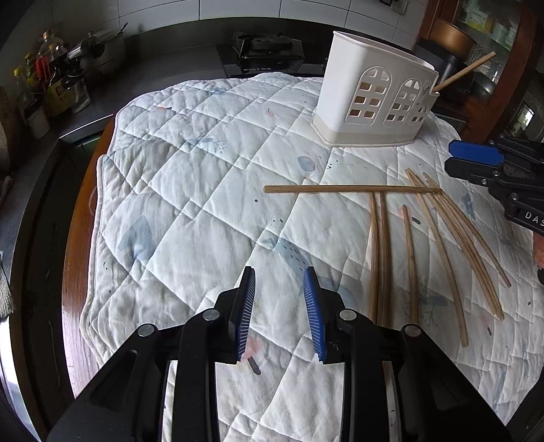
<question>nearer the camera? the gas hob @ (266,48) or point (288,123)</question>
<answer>That's point (288,123).</answer>
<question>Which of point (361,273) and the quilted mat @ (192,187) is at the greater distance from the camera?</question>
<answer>The quilted mat @ (192,187) lies farther out.</answer>
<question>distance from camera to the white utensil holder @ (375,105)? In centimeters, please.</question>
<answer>Looks like 22.1 centimeters.</answer>
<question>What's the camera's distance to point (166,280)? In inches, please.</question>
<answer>Roughly 6.4 inches from the viewpoint.</answer>
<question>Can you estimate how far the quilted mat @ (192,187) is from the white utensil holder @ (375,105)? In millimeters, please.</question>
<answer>Roughly 235 millimeters in a straight line.</answer>
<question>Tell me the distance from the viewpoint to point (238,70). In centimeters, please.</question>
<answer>It's about 45.1 centimeters away.</answer>
